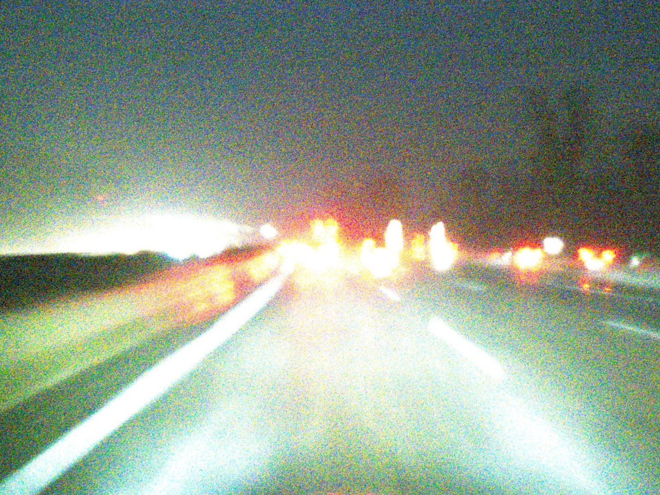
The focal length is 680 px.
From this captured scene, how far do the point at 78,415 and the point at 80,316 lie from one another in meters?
2.78

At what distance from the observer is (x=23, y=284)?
9.14 m

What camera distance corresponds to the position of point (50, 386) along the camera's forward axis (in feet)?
23.7

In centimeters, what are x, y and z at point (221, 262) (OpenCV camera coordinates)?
(-358, 48, 2272)

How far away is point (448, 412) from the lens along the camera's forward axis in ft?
20.3

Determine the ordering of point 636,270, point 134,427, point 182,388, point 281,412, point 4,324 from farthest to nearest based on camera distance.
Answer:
point 636,270
point 182,388
point 4,324
point 281,412
point 134,427

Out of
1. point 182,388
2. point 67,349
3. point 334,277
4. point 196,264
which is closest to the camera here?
point 182,388

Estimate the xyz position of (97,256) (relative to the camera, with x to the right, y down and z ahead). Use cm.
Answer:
(-472, 17, 1410)

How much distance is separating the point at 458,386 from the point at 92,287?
19.8ft

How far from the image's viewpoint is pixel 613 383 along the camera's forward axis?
7.56m

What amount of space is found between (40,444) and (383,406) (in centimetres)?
295

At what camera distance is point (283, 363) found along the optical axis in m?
8.68

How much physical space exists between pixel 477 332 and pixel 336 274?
21100 millimetres

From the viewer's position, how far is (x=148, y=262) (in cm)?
1646

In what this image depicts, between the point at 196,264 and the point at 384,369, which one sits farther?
the point at 196,264

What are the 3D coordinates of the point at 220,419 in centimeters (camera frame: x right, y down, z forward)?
(-95, 142, 597)

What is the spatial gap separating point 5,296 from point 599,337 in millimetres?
8950

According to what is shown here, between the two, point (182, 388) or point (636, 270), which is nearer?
point (182, 388)

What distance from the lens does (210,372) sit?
815 cm

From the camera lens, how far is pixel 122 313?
34.1ft

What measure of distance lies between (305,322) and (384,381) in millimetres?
5839

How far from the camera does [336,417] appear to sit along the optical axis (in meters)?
6.18

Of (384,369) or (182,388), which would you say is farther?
(384,369)
